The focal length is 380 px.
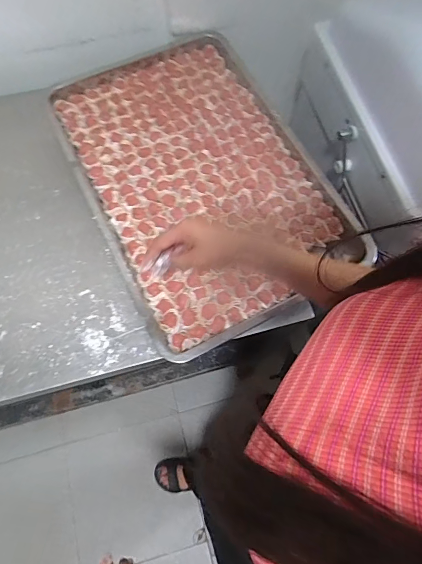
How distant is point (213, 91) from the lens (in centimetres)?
75.3

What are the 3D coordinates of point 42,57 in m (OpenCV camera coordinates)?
(-0.351, -0.467, 0.793)

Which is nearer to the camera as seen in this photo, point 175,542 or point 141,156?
point 141,156

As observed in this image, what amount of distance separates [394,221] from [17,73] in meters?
0.832

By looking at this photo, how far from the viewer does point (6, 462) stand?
1264mm

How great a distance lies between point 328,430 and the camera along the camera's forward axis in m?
0.239

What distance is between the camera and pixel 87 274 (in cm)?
65.7

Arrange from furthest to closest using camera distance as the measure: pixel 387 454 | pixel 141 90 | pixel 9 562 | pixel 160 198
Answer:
pixel 9 562 → pixel 141 90 → pixel 160 198 → pixel 387 454

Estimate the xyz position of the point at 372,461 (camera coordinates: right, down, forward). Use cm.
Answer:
(8.9, 9.8, 20.8)

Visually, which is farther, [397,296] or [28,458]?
[28,458]

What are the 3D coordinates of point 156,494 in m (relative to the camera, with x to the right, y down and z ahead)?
(-0.175, 0.687, 1.233)

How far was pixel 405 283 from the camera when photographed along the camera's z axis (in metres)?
0.302

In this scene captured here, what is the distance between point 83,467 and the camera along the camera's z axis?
126.0 centimetres

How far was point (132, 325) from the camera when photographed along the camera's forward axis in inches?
24.57

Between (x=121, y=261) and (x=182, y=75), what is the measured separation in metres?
0.419

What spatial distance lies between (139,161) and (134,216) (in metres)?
0.115

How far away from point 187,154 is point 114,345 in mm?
369

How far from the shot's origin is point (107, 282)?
25.42 inches

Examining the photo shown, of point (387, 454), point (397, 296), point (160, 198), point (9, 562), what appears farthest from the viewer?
point (9, 562)

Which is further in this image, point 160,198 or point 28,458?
point 28,458

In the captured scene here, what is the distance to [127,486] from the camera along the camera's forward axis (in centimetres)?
124.5

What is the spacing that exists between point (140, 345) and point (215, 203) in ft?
0.902

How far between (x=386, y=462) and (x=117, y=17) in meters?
0.871
